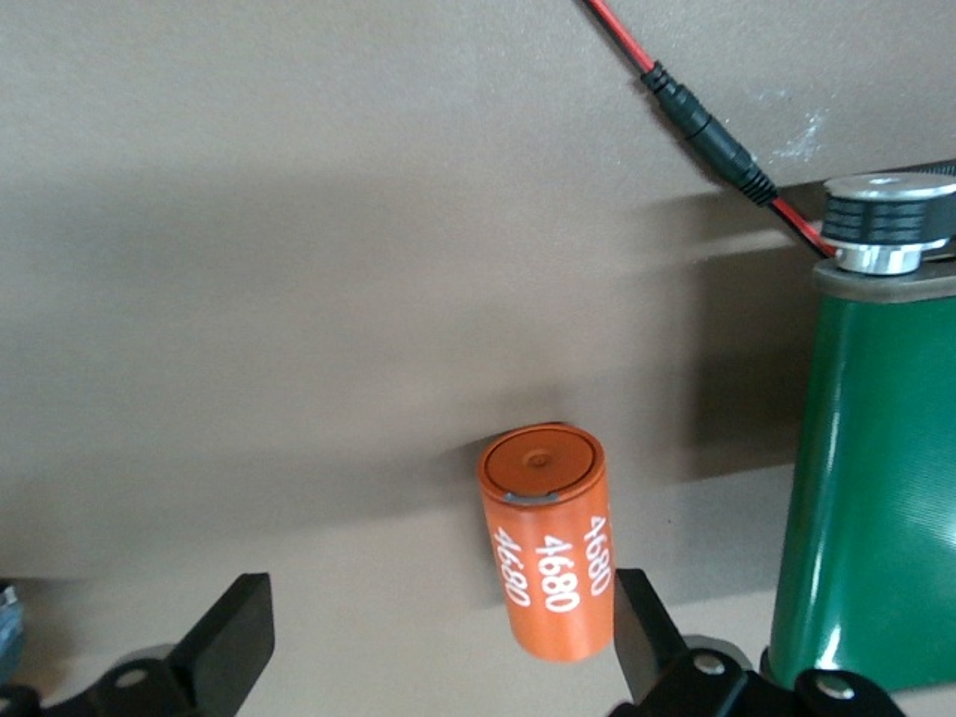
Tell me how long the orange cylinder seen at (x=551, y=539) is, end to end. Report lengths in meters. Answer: 0.090
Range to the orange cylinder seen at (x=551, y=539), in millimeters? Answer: 193
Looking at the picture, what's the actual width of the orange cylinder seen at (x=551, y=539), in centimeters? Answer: 4.2
